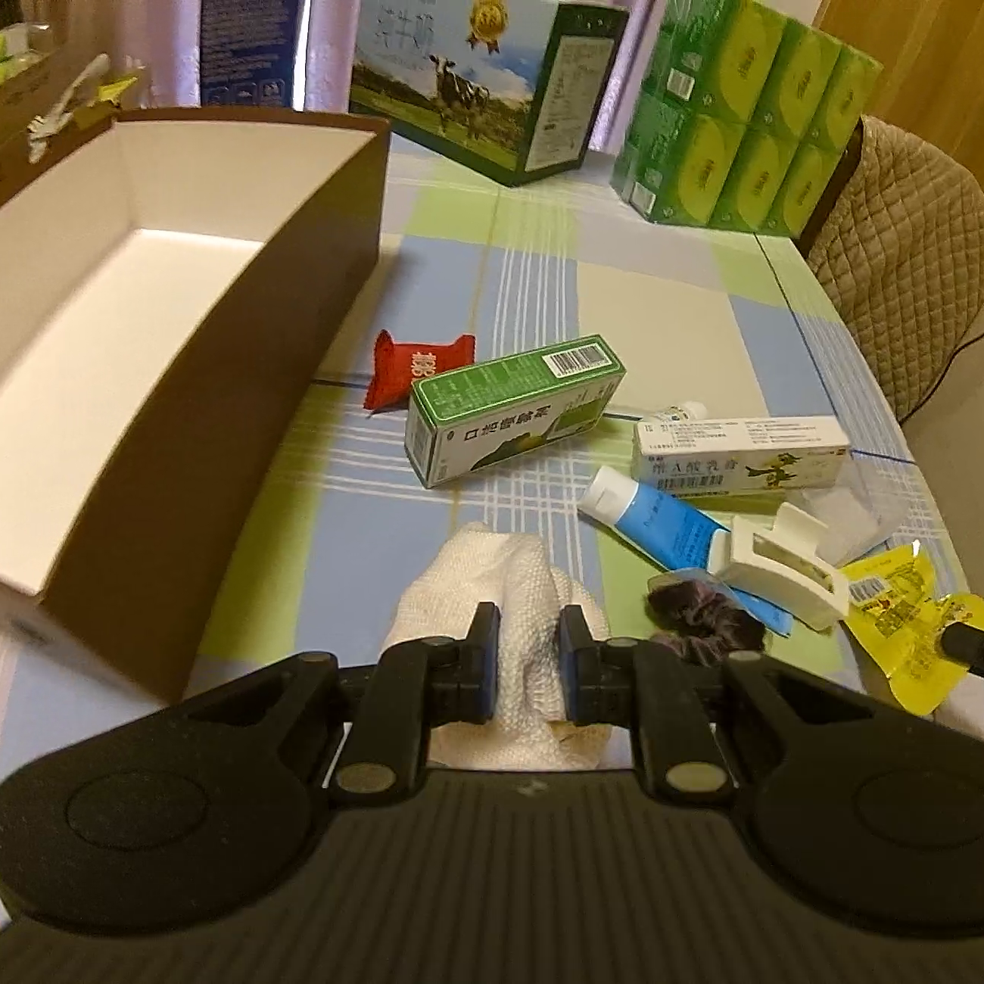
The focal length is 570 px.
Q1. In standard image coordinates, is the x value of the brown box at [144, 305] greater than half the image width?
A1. No

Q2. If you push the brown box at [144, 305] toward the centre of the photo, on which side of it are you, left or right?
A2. Left

